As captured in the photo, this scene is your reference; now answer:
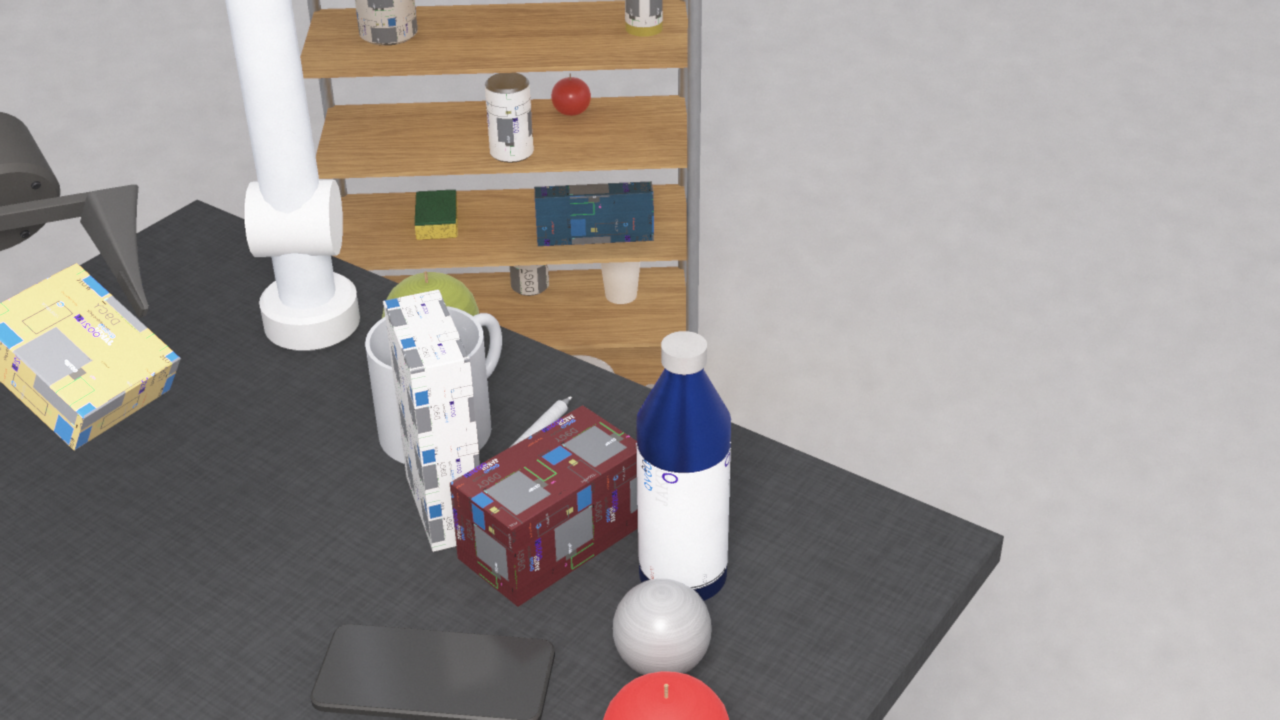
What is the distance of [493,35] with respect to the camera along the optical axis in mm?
2354

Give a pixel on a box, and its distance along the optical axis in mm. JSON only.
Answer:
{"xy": [546, 504], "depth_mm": 1100}

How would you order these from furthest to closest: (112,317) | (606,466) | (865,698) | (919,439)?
1. (919,439)
2. (606,466)
3. (865,698)
4. (112,317)

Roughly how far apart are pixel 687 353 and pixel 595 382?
325 millimetres

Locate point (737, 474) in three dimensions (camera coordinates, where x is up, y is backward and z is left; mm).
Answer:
(-90, -1239, -77)

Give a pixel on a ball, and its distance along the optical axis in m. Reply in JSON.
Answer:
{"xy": [662, 627], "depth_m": 1.029}

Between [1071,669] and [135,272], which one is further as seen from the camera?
[1071,669]

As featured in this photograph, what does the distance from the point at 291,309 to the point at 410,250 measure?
44.54 inches

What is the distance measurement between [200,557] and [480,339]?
0.874 feet

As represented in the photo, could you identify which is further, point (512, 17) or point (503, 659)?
point (512, 17)

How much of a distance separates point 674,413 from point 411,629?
0.246m

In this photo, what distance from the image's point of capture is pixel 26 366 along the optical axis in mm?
752

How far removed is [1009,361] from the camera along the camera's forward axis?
2.801 meters

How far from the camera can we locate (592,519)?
1.142 m

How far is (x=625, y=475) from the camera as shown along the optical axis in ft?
3.765

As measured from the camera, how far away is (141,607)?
1.130m

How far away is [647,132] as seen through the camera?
2.450 meters

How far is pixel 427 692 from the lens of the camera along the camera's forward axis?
1052mm

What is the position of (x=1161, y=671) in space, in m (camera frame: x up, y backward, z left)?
(-0.438, -2.212, -0.733)
